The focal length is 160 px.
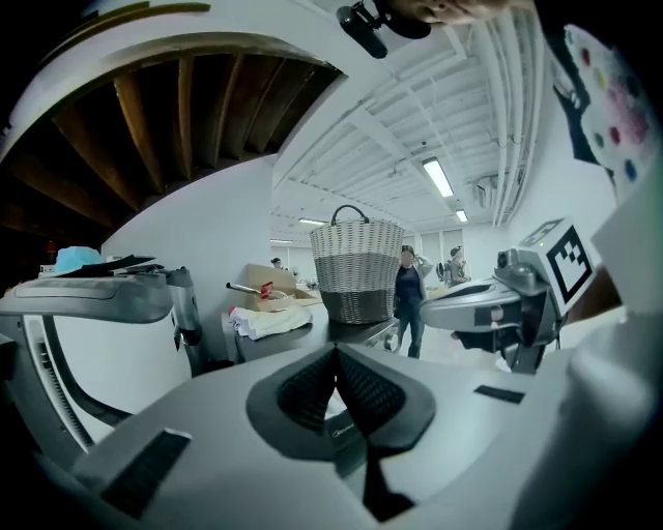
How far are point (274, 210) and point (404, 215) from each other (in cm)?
367.2

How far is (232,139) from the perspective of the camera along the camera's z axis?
3.454 ft

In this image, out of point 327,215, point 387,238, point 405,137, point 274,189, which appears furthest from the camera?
point 327,215

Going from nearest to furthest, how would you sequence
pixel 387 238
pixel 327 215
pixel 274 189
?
pixel 387 238
pixel 274 189
pixel 327 215

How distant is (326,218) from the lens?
14.017 ft

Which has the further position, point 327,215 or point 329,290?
point 327,215

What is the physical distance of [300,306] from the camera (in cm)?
66.4

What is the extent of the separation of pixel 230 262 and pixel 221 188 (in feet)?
2.59

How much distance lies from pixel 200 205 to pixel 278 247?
351.7 cm

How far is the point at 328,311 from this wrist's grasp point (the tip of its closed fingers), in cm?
59.3

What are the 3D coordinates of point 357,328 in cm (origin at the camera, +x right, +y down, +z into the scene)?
(9.7, 24.3, 56.2)

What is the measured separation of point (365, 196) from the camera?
3204 mm

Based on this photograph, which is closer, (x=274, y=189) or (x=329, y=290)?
(x=329, y=290)

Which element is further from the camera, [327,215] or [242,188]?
[327,215]

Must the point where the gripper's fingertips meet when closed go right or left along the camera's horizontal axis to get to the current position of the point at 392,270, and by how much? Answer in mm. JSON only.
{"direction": "right", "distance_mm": 250}

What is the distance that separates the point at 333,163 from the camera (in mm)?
2125

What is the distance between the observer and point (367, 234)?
22.33 inches

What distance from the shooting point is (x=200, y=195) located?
1.20 m

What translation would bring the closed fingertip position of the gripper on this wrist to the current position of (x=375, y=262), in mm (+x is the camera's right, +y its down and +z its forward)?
(160, -62, 484)

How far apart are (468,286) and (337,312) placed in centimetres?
54.1

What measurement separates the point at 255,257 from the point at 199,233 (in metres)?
0.64

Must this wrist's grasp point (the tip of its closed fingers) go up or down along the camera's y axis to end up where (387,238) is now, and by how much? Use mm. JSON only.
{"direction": "up", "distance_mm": 157}

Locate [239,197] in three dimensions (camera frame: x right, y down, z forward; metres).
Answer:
(-1.017, -0.745, 1.492)

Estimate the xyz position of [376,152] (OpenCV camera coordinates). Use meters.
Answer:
(0.612, -1.556, 1.846)

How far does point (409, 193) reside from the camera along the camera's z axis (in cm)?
290.9

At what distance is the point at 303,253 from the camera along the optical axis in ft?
16.11

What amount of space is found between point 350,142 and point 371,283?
196.9 cm
